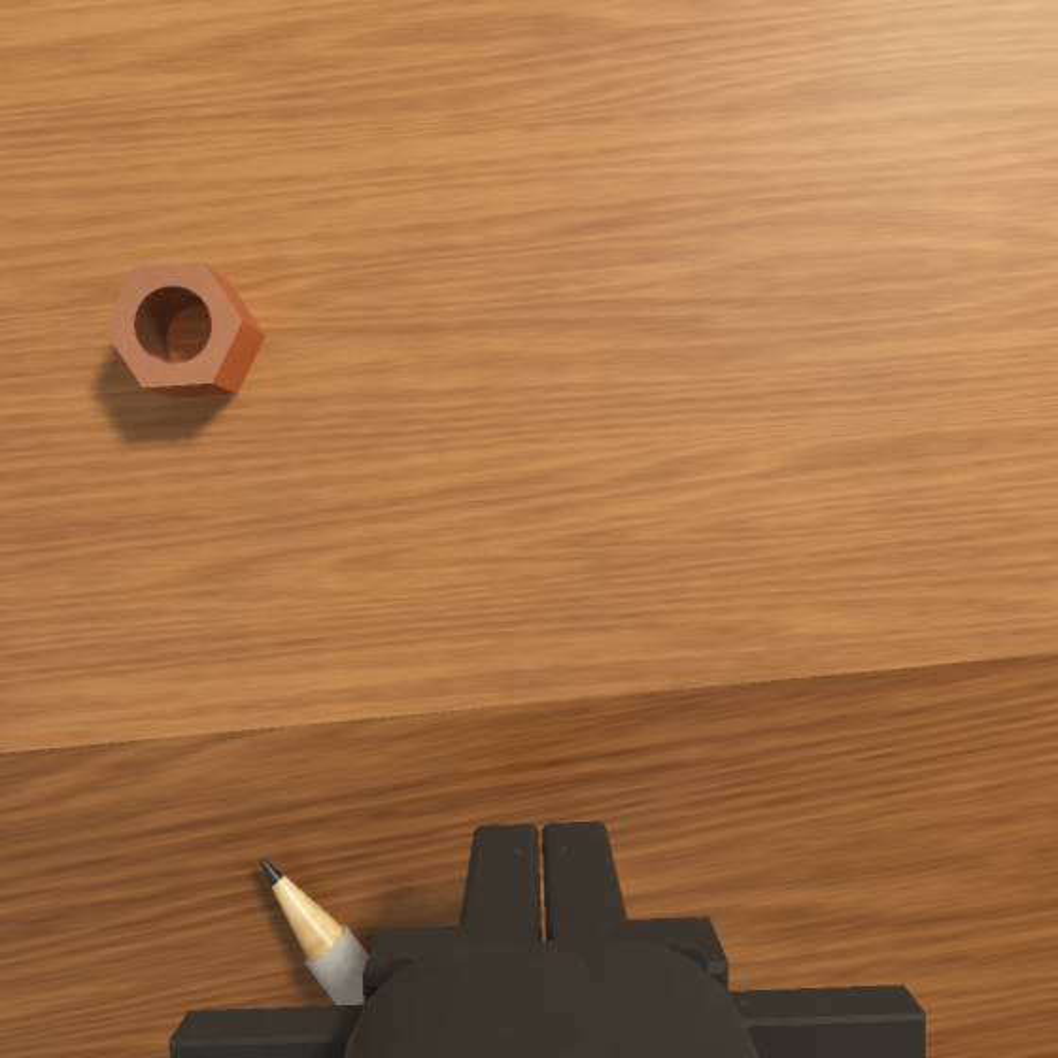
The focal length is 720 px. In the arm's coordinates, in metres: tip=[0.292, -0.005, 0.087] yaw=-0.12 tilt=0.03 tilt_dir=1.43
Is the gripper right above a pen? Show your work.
Pen: pixel (322, 941)
Going straight down, the gripper lands at: (539, 805)
Error right in the picture ~ -0.049 m
Error up in the picture ~ -0.025 m
Picture right, in the arm's axes = (cos(yaw), sin(yaw)) = (cos(-0.12), sin(-0.12)) = (0.993, -0.120)
Picture up, in the arm's axes = (-sin(yaw), cos(yaw)) = (0.120, 0.993)
Move = error right * picture right + error up * picture up = -0.049 * (0.993, -0.120) + (-0.025) * (0.120, 0.993) = (-0.052, -0.019) m
Goal = tip + move = (0.292, -0.005) + (-0.052, -0.019) = (0.240, -0.024) m
Length of the move = sqrt((-0.052)**2 + (-0.019)**2) = 0.055 m
Lined up (within 0.02 m)? 0.055 >= 0.02, so no
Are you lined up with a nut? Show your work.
Nut: pixel (155, 314)
Going straight down, the gripper lands at: (539, 805)
Error right in the picture ~ -0.080 m
Error up in the picture ~ 0.115 m
Picture right, in the arm's axes = (cos(yaw), sin(yaw)) = (cos(-0.12), sin(-0.12)) = (0.993, -0.120)
Picture up, in the arm's axes = (-sin(yaw), cos(yaw)) = (0.120, 0.993)
Move = error right * picture right + error up * picture up = -0.080 * (0.993, -0.120) + 0.115 * (0.120, 0.993) = (-0.066, 0.124) m
Goal = tip + move = (0.292, -0.005) + (-0.066, 0.124) = (0.226, 0.119) m
Length of the move = sqrt((-0.066)**2 + 0.124**2) = 0.140 m
Lined up (within 0.02 m)? 0.140 >= 0.02, so no
